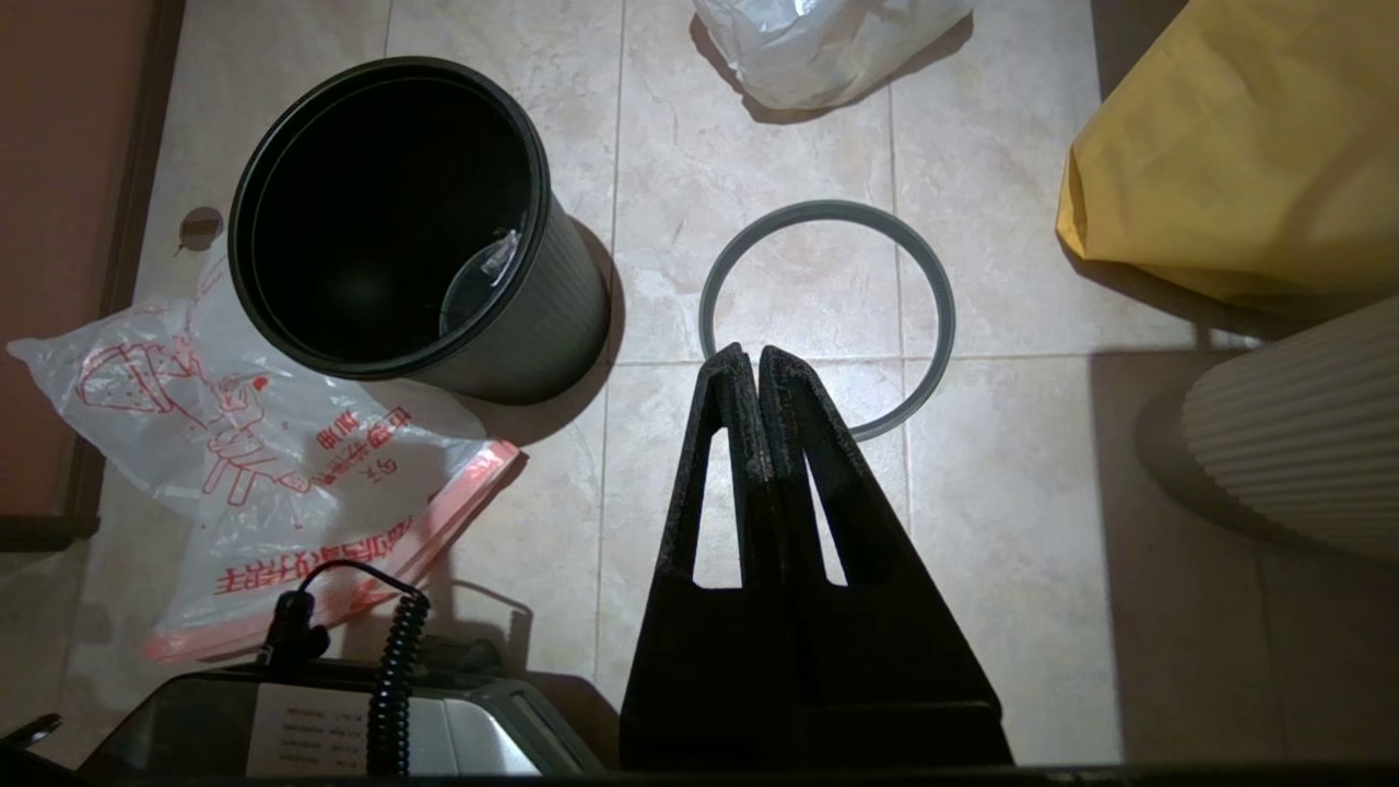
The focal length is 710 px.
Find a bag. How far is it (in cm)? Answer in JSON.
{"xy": [322, 468], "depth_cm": 71.3}
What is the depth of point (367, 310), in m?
0.653
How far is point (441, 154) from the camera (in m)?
0.640
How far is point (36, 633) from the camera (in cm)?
79.2
